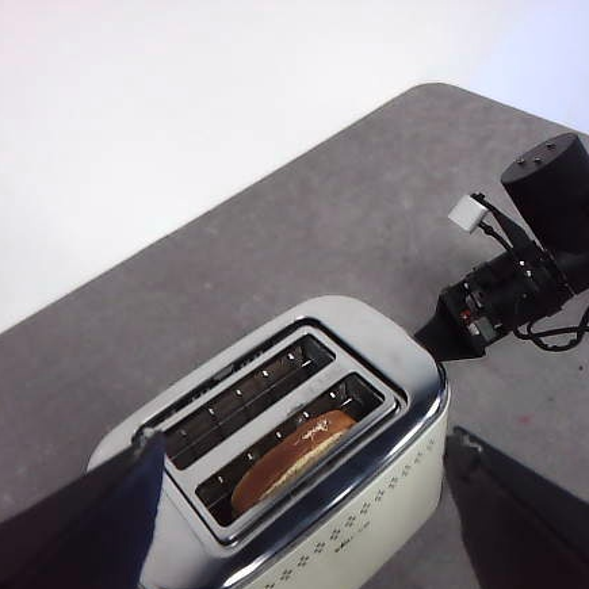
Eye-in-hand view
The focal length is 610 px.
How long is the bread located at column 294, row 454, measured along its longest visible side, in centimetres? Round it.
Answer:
10 centimeters
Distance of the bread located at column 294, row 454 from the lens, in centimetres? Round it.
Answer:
42 centimeters
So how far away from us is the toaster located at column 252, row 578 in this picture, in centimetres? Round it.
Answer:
36 centimeters
